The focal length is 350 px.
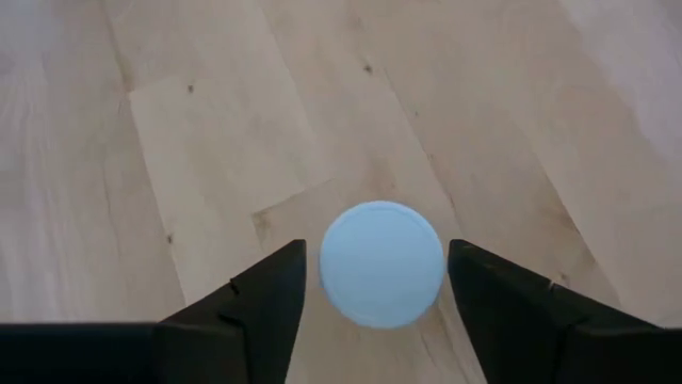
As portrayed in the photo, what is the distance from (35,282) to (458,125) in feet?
0.792

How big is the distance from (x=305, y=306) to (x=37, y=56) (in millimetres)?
228

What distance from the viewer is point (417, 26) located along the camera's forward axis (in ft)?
0.619

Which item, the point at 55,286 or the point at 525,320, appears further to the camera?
the point at 55,286

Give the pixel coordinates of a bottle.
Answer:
[380,265]

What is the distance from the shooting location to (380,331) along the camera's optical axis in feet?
0.530

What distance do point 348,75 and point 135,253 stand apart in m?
0.149

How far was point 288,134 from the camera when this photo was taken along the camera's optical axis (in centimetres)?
18.5

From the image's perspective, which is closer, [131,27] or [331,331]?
[331,331]

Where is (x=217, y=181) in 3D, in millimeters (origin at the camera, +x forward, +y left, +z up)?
(184, 67, 6)

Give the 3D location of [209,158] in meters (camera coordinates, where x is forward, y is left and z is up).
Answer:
(0.187, 0.073, 0.019)

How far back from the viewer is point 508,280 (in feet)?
0.245

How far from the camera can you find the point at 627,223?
16.1 centimetres

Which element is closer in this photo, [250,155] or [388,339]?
[388,339]

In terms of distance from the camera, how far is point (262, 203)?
0.588 ft

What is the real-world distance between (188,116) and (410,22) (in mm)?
135

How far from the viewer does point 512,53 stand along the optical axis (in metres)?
0.181

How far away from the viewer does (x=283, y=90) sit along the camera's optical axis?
0.190 metres
